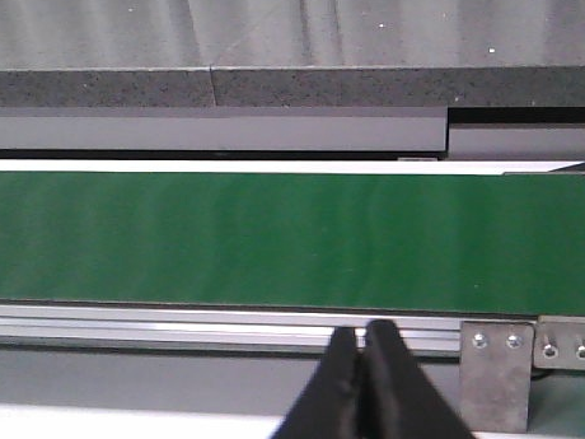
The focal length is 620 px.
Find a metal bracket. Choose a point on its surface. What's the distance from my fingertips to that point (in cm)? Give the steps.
Where the fingertips would meet: at (374, 372), depth: about 11.7 cm
Metal bracket: at (496, 349), depth: about 29.8 cm
Ahead = object depth - fingertip depth = 29.8 - 11.7 = 18.1 cm
Right of the fingertips: about 6.3 cm
Down from the fingertips: about 3.9 cm
Straight-line distance = sqrt(ahead^2 + right^2 + down^2) = sqrt(18.1^2 + 6.3^2 + 3.9^2) = 19.6 cm
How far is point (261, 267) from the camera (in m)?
0.338
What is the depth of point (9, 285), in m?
0.332
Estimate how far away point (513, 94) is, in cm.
57.5
